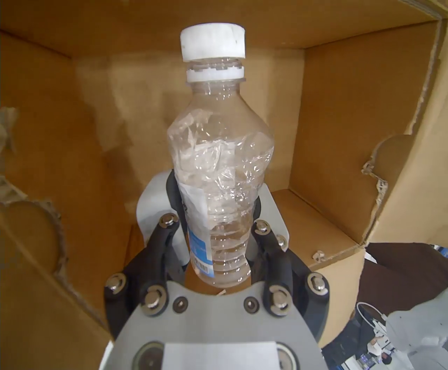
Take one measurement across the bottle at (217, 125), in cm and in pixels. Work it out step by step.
True size: about 16.4 cm
Edge pixels: (198, 25), (247, 278)
Size in the image = sqrt((247 - 198)^2 + (278 - 25)^2) = 258 px
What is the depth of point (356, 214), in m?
0.20
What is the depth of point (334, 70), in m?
0.18
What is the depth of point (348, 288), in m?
0.21
